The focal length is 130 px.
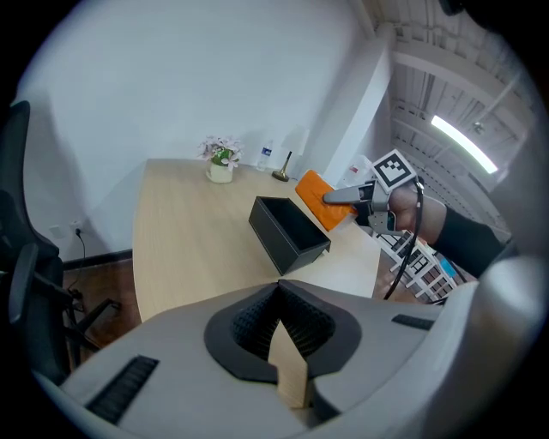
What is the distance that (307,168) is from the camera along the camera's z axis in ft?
4.117

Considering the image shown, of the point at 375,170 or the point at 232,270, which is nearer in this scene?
the point at 375,170

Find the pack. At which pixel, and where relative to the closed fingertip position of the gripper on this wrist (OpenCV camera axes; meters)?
(316, 197), offset (0.085, -0.104, 0.179)

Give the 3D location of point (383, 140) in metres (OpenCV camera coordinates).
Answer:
(2.811, -2.088, 2.486)

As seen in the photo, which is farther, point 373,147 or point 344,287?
point 373,147

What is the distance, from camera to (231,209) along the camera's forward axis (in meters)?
0.404

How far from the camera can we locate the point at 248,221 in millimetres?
391

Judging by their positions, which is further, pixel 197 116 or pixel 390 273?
pixel 390 273

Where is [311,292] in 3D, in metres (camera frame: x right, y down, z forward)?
(0.025, 0.051, 0.081)

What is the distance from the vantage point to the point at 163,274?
0.583ft

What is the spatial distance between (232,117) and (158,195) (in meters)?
0.586

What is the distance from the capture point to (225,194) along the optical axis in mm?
463

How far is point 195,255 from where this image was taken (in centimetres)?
23.8

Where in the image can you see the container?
[287, 231]

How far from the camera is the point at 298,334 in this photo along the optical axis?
7.6 centimetres

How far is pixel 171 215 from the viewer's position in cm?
28.4

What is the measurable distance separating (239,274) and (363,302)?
0.233 meters

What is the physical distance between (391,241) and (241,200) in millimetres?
4136

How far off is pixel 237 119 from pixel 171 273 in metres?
0.799
